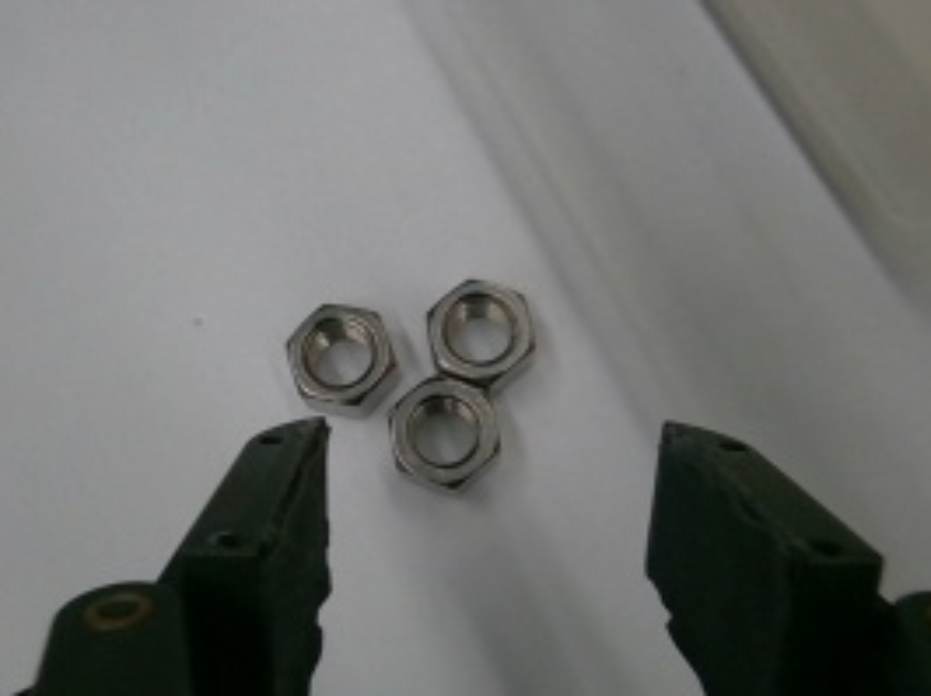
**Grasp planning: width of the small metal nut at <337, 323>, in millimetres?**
22 millimetres

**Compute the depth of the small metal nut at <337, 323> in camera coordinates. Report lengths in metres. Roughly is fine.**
0.17 metres

